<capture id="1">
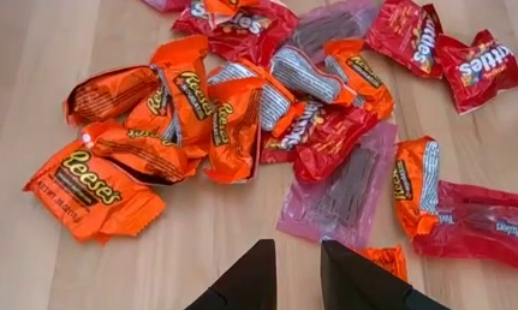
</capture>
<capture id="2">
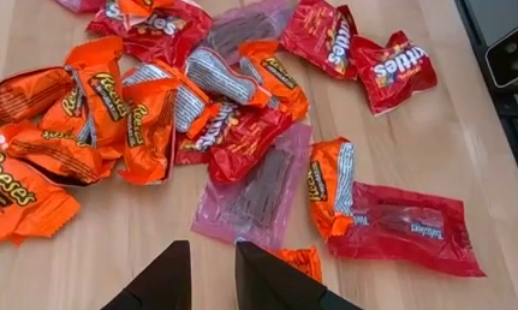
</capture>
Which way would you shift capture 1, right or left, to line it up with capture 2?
left

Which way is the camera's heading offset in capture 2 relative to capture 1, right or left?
right

